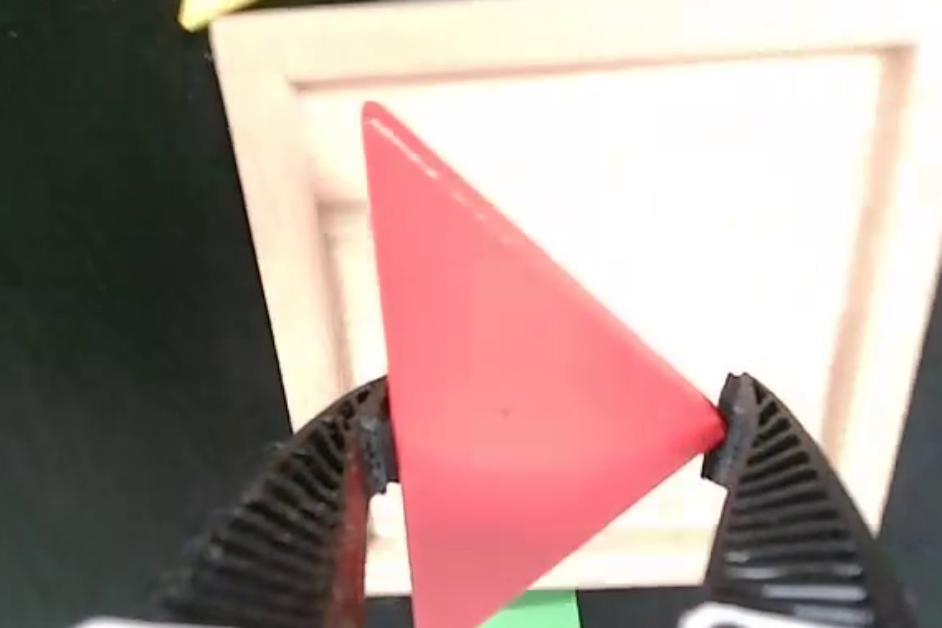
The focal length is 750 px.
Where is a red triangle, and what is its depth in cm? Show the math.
Location: (499, 395)
Endpoints: (389, 383), (653, 353)
Size in the image = √((653 − 389)² + (383 − 353)²) = 266 px
True size ≈ 3.8 cm
Depth = focal length × true size ÷ size in the image = 750 × 3.8 ÷ 266 = 10.7 cm
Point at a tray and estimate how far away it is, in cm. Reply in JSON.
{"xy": [260, 214], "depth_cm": 13.9}
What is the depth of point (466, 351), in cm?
10.5
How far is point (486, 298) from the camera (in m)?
0.10
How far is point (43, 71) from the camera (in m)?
0.13
